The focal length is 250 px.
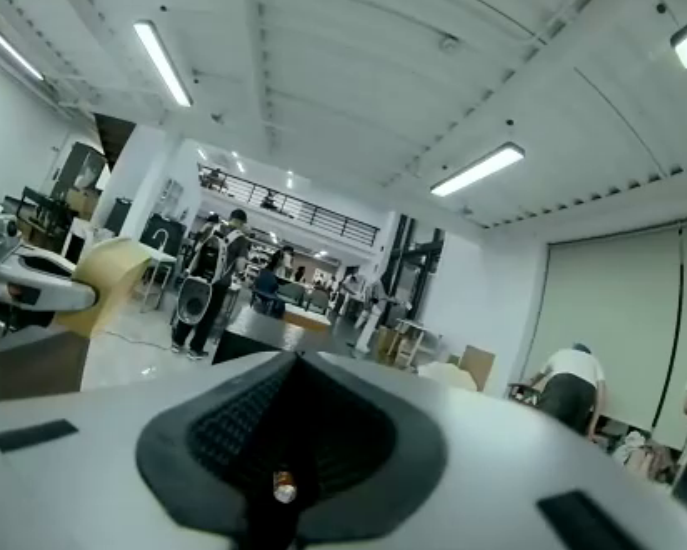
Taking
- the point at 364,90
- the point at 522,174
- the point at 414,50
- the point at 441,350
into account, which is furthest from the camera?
the point at 441,350

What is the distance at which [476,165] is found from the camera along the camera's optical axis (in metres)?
1.999

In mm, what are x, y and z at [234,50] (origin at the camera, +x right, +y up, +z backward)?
(-934, 2002, -1566)

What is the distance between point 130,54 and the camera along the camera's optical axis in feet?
5.103

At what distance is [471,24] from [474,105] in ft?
2.446

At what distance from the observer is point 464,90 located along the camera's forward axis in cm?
156.5

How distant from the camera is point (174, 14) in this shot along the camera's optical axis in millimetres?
1113

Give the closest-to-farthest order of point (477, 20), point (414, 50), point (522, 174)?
point (477, 20) → point (414, 50) → point (522, 174)

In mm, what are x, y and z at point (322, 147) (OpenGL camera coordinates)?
(-245, 1687, -3050)

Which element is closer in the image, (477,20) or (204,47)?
(477,20)

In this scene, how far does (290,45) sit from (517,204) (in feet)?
10.614

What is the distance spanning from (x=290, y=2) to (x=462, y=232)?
3972 millimetres

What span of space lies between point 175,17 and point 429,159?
2952 millimetres

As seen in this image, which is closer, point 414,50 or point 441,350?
point 414,50

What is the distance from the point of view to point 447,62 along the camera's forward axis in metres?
1.353

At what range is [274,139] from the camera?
310.2cm

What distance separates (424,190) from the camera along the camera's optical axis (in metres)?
3.501

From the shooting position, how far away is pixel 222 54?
5.274 feet

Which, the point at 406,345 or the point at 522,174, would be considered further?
the point at 406,345

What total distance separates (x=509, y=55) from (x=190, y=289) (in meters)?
3.416

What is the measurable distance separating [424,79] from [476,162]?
2.808 feet

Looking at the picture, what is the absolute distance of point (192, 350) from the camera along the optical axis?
8.252ft

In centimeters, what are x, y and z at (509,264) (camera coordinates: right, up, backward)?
(249.7, 8.9, -355.5)
